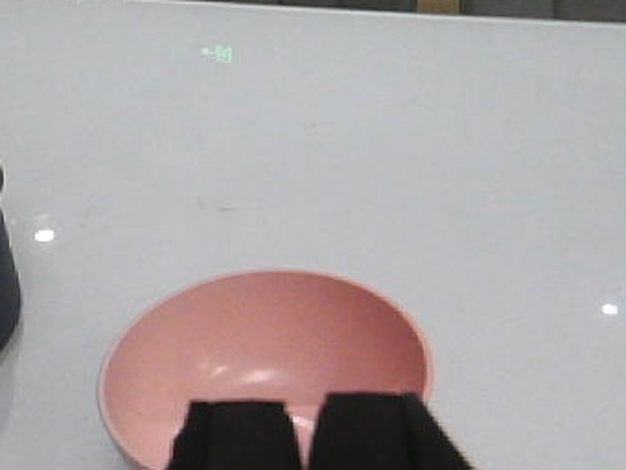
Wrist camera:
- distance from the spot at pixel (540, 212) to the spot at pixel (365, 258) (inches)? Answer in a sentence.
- It comes to 4.8 inches.
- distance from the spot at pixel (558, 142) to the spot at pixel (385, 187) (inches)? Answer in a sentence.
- It comes to 5.5 inches.
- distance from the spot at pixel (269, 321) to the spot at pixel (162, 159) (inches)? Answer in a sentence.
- It comes to 10.4 inches.
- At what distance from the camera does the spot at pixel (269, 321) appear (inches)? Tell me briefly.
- Roughly 16.6 inches.
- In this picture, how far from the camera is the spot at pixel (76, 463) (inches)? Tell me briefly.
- About 15.9 inches from the camera.
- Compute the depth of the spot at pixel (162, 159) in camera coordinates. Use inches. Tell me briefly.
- Approximately 25.6 inches.
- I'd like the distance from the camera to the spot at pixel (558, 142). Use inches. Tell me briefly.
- Somewhere near 25.7 inches.
